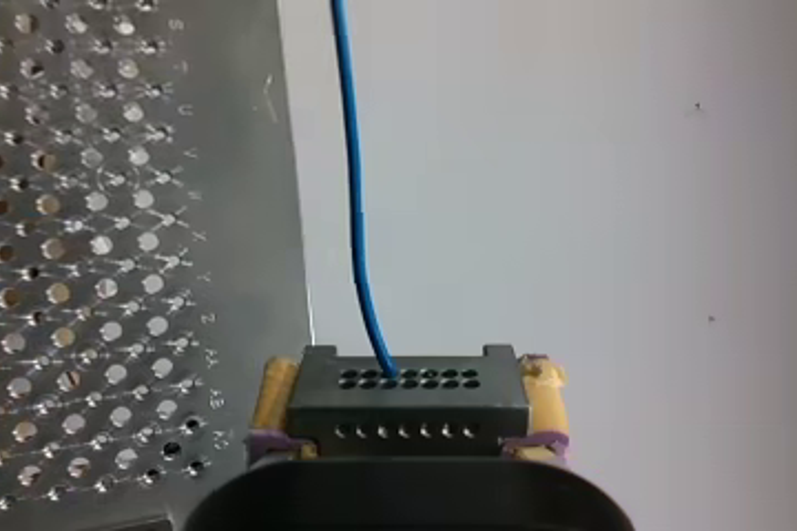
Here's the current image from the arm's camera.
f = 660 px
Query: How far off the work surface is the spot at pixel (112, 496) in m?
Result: It's 0.024m up.
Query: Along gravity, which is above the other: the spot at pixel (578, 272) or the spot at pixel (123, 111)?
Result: It's the spot at pixel (123, 111).
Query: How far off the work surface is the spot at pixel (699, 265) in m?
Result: It's 0.000m up.
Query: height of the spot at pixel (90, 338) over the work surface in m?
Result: Its height is 0.023m.
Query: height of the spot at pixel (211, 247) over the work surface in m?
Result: It's 0.022m up.
